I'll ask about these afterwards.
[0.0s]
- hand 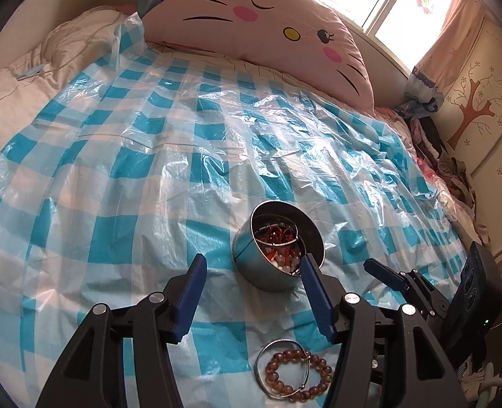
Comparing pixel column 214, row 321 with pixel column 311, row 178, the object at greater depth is pixel column 311, row 178.
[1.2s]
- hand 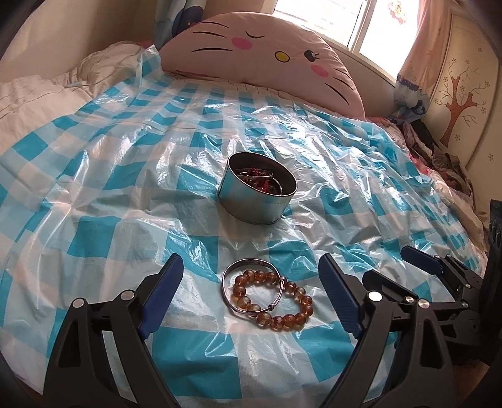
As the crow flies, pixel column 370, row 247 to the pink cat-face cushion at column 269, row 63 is 33 in.
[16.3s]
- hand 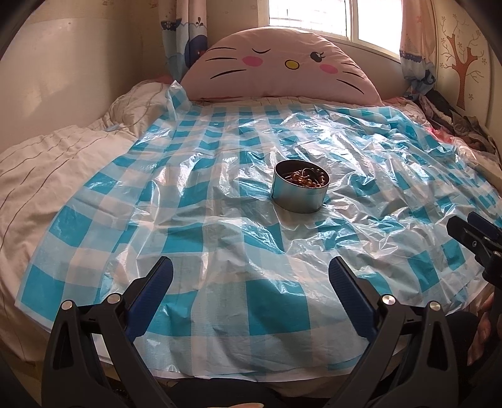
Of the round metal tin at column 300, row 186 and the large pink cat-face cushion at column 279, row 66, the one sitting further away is the large pink cat-face cushion.
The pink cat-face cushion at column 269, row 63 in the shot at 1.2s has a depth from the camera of 28 in.
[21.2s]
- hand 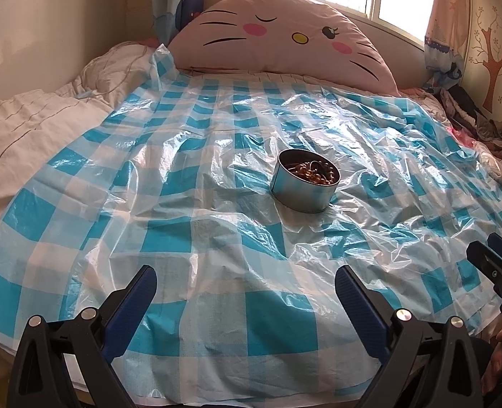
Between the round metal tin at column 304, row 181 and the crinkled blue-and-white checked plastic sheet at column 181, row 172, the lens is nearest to the round metal tin.
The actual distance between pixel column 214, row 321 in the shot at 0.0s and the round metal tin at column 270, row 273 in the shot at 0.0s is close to 3 in.
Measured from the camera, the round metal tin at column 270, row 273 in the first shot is 8 in away.
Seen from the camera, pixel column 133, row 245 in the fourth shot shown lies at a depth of 9 in.
